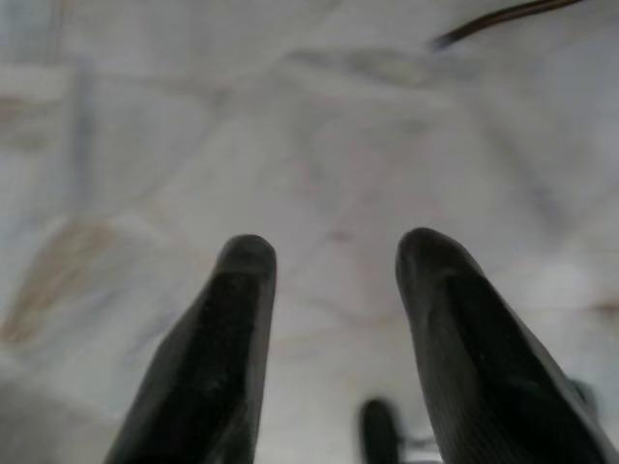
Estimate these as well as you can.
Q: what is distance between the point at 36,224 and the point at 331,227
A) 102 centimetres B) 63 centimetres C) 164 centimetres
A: B) 63 centimetres
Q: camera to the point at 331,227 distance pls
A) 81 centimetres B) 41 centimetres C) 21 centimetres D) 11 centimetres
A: A) 81 centimetres
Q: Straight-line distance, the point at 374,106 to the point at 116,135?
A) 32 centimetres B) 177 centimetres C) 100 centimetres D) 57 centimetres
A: D) 57 centimetres
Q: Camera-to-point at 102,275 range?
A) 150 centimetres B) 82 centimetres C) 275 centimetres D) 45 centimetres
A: B) 82 centimetres
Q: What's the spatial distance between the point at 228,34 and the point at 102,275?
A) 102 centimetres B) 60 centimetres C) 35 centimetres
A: B) 60 centimetres
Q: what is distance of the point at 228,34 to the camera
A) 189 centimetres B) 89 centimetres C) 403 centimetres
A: B) 89 centimetres
